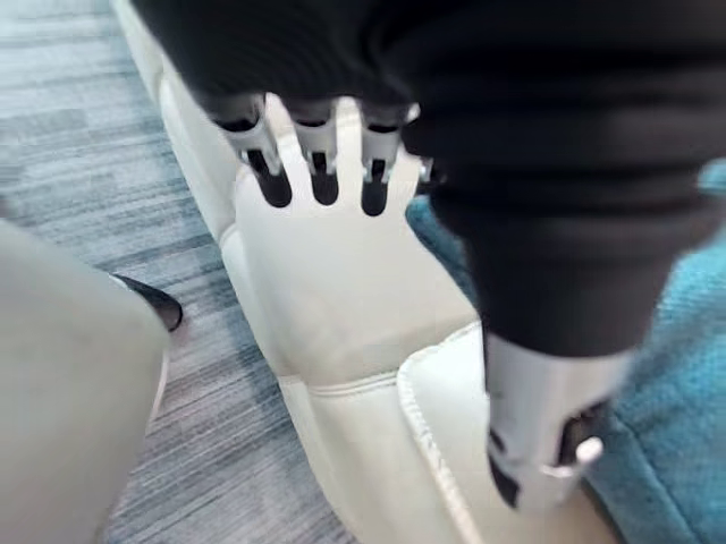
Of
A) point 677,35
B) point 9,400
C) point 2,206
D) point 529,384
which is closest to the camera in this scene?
point 677,35

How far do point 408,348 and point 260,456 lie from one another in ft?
1.38

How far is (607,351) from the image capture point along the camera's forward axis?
0.05 m

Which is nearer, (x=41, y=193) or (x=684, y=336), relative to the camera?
(x=684, y=336)

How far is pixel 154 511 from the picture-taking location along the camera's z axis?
18.25 inches

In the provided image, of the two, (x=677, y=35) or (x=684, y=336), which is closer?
(x=677, y=35)

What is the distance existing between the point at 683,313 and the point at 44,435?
20.5cm

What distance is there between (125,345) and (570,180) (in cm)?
20.7

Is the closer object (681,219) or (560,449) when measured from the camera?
(681,219)

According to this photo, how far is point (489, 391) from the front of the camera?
0.06 m

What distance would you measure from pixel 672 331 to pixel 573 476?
4.1 cm

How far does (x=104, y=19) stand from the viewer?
58.3 cm

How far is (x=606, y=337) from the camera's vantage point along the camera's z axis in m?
0.05

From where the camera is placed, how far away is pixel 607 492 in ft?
0.32

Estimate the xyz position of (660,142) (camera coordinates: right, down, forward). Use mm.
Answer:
(33, -16, 39)

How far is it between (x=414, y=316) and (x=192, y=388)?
42.8 centimetres

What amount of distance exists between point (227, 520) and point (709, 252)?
0.61 metres

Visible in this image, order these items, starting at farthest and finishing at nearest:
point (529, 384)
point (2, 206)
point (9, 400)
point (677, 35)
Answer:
point (2, 206) > point (9, 400) > point (529, 384) > point (677, 35)

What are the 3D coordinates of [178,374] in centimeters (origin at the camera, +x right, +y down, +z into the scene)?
(-28.4, 13.5, 50.5)

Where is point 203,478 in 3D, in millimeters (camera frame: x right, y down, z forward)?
(-240, 281, 491)

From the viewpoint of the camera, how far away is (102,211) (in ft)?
1.67

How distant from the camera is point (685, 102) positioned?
0.04 m

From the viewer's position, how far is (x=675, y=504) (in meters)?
0.08
